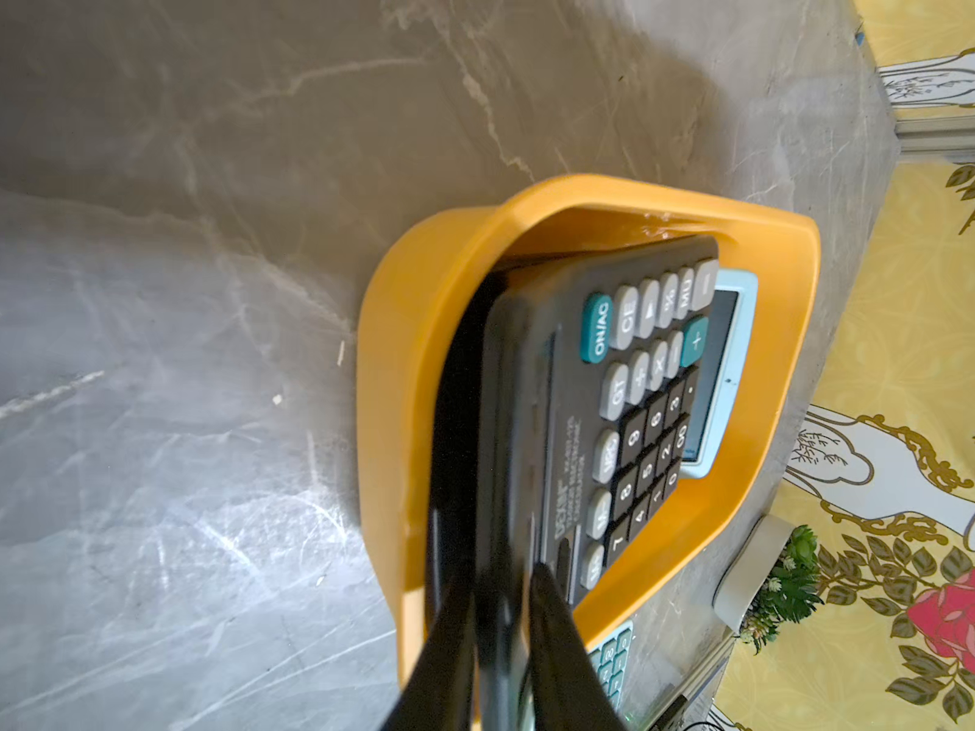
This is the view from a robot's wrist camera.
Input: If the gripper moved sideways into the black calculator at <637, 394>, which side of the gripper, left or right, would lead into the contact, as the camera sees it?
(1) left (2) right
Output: 2
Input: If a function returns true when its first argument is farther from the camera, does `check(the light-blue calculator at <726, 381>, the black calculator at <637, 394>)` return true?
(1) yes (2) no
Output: 1
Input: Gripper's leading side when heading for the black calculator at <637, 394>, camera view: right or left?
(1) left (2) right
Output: 2
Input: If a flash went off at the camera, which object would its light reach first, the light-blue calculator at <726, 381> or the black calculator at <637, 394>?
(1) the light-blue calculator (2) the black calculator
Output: 2
